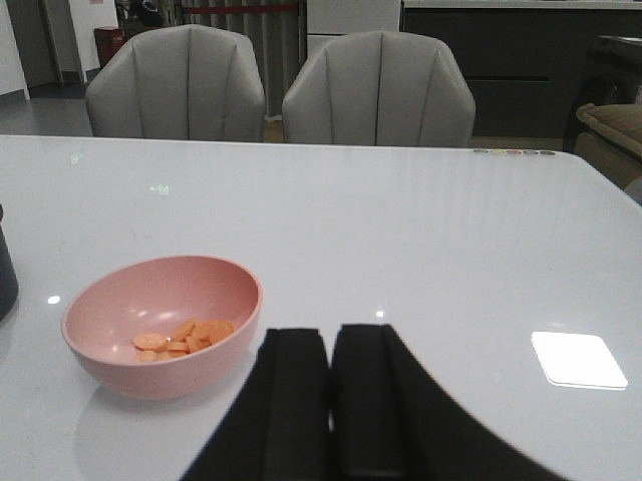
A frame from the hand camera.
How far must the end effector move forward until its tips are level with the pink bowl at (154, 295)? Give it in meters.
Around 0.261 metres
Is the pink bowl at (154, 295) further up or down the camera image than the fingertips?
Up
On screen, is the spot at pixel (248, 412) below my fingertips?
Yes
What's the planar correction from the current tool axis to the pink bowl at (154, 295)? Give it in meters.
Left 0.139 metres and down 0.122 metres
